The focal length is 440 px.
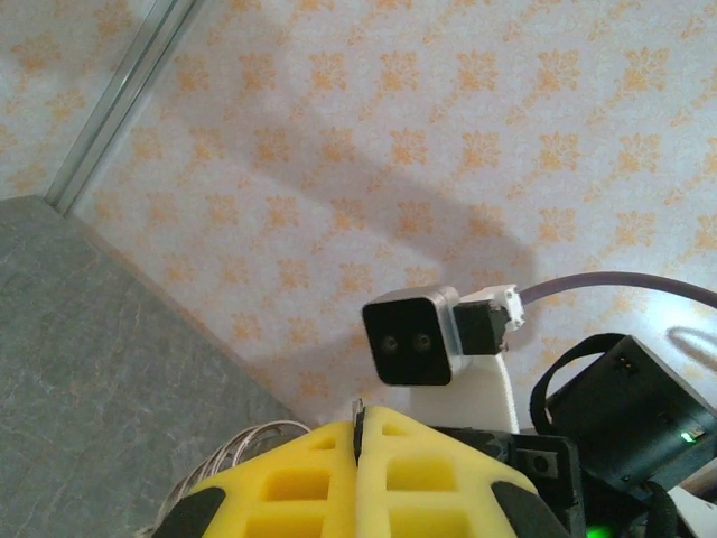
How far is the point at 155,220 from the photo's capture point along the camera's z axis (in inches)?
26.47

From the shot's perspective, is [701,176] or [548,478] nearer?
[548,478]

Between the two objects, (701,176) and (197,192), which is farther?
(197,192)

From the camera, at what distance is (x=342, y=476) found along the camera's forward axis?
0.07 metres

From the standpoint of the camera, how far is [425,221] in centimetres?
60.5

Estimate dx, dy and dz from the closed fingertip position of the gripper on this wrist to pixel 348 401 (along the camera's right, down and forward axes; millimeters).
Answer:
(-8, 179, 621)

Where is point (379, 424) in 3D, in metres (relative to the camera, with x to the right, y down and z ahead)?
(0.005, 0.030, 0.085)

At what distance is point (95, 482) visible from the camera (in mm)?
419

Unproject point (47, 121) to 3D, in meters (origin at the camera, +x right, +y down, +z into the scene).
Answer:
(-0.383, -0.186, 0.547)

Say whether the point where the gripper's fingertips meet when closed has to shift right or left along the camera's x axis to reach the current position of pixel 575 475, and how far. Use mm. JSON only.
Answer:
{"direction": "right", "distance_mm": 84}

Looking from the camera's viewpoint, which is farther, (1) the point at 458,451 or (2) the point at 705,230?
(2) the point at 705,230

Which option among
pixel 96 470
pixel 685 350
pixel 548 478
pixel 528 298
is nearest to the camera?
pixel 548 478

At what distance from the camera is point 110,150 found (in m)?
0.64

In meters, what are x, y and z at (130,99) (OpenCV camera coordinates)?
(-0.305, -0.234, 0.600)

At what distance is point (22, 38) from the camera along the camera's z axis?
44.0 centimetres

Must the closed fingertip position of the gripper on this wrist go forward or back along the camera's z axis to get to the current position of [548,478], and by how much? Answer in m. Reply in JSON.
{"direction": "forward", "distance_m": 0.075}

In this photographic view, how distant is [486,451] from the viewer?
165mm

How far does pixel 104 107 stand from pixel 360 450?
2.221 ft

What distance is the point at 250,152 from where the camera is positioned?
0.62m

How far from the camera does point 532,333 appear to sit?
628mm

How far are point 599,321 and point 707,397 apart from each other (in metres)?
0.19

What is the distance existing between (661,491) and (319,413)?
561 millimetres

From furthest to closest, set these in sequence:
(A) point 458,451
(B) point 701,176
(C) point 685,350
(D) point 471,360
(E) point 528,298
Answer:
(C) point 685,350
(B) point 701,176
(E) point 528,298
(D) point 471,360
(A) point 458,451

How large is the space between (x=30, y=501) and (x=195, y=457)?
0.545 feet

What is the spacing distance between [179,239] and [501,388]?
592 millimetres

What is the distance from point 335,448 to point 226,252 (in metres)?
0.63

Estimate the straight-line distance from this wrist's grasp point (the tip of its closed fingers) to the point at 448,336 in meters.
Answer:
0.10
